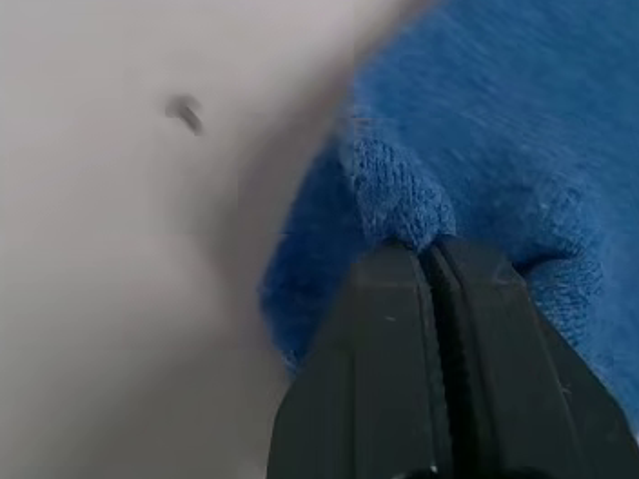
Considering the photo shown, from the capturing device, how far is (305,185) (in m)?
0.116

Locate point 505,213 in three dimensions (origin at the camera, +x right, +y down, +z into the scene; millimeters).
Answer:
(30, -4, 113)

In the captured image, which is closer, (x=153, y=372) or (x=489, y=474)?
(x=489, y=474)

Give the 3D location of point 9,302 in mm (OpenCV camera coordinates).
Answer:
(-42, 9, 100)

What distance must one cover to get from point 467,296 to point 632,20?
124 mm

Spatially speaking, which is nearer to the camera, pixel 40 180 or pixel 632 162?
pixel 40 180

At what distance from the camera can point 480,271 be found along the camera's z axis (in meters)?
0.079

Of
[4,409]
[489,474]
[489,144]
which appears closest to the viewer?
[489,474]

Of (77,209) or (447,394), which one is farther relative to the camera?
(77,209)

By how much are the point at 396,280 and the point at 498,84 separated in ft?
0.254

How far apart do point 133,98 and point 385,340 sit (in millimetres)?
75

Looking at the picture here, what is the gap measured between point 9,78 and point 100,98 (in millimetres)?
14

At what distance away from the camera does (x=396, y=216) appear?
97mm

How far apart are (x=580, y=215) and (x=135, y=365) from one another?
2.81 inches

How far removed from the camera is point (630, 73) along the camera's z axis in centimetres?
16.0

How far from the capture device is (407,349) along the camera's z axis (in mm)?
69

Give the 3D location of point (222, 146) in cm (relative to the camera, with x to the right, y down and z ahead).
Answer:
(-1.7, -1.6, 12.5)

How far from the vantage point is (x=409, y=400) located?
0.210ft

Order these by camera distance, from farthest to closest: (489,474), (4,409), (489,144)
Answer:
(489,144)
(4,409)
(489,474)

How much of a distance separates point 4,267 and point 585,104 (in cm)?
11.6

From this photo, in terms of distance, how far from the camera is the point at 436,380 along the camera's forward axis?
68 mm

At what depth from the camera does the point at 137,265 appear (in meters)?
0.109

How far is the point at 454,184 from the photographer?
0.116m
